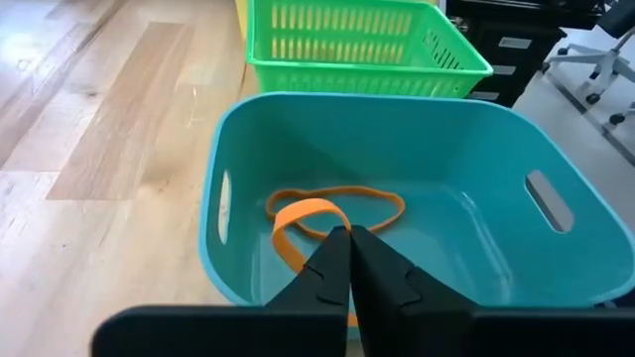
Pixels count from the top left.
### Camera distance of the teal tray near x=238, y=129?
~14.6 centimetres.

### Camera distance of pixel x=61, y=234?
~15.4 centimetres.

### Camera distance of pixel x=149, y=114?
~21.8 centimetres.

### Camera distance of pixel x=43, y=57?
~24.7 centimetres.

### Camera distance of pixel x=192, y=108?
~22.8 centimetres.

